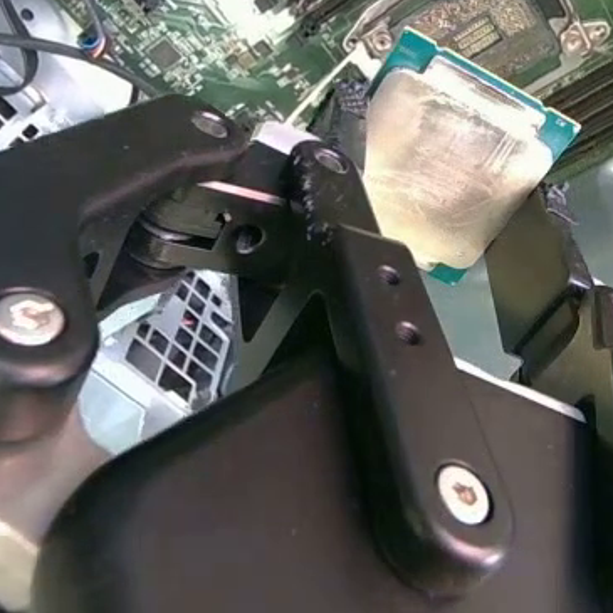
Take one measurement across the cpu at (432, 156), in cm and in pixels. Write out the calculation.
Real size ≈ 4.0 cm
Edges: (365, 117), (518, 206)
Apparent size = sqrt((518 - 365)^2 + (206 - 117)^2) = 177 px
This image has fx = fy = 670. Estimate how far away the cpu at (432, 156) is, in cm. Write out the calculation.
Distance = focal length * real size / apparent size = 670 * 4.0 / 177 = 15.1 cm
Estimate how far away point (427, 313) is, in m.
0.084
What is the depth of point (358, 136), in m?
0.129
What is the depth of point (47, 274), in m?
0.066
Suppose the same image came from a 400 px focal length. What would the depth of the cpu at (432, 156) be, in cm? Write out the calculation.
Distance = focal length * real size / apparent size = 400 * 4.0 / 177 = 9.0 cm
